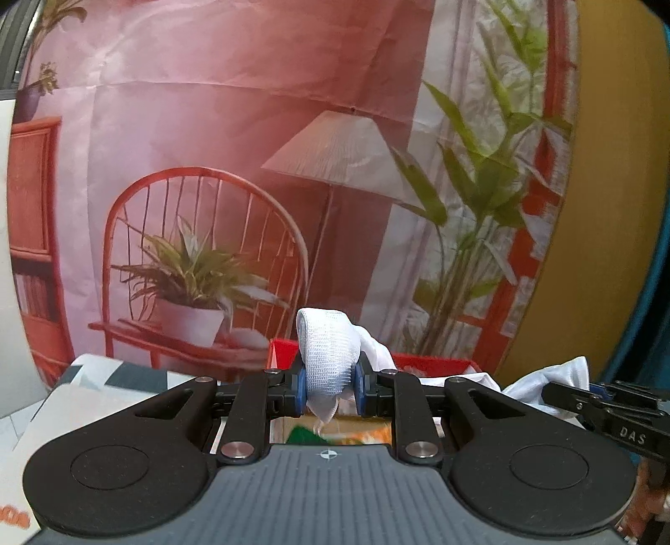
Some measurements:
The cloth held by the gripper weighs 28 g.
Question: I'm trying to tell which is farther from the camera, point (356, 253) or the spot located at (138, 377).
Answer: I think point (356, 253).

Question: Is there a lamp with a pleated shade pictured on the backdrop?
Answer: Yes

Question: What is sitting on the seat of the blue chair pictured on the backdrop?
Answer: The chair is red; a potted plant

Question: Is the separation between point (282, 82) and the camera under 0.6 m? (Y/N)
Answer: Y

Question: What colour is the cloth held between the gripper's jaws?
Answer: White

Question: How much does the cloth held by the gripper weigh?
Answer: 28 g

